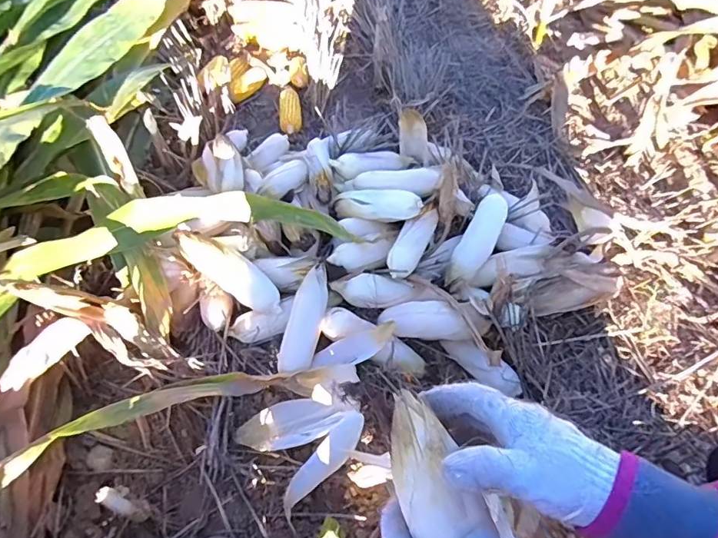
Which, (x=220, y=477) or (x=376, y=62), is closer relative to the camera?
(x=220, y=477)

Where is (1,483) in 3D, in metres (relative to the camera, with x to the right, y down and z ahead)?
(-0.480, 0.287, 0.629)

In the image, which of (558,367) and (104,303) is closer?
(104,303)

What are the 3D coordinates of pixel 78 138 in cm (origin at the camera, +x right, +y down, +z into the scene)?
(-55.5, -25.8, 94.1)

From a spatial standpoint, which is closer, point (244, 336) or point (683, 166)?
point (244, 336)

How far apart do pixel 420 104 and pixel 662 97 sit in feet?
1.697

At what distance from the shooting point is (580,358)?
2.871 feet

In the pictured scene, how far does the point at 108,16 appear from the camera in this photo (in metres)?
0.990

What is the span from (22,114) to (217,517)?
2.443ft

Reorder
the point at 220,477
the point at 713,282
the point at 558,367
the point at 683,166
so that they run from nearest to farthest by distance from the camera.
the point at 220,477, the point at 558,367, the point at 713,282, the point at 683,166

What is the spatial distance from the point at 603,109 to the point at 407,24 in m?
0.657

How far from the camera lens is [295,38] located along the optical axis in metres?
1.449

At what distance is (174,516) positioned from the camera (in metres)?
0.745

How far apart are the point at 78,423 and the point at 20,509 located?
6.20 inches

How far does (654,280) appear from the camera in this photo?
0.964 m

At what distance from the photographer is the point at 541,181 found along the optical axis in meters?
1.119

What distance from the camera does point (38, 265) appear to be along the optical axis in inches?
30.29

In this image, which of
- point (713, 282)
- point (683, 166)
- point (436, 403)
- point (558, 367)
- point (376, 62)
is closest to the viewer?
point (436, 403)

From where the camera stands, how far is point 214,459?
77.9cm

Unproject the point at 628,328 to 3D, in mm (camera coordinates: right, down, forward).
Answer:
(498, 111, 906)

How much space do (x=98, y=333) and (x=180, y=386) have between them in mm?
160

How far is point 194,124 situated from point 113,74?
0.997ft

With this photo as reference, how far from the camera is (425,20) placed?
1.572 m
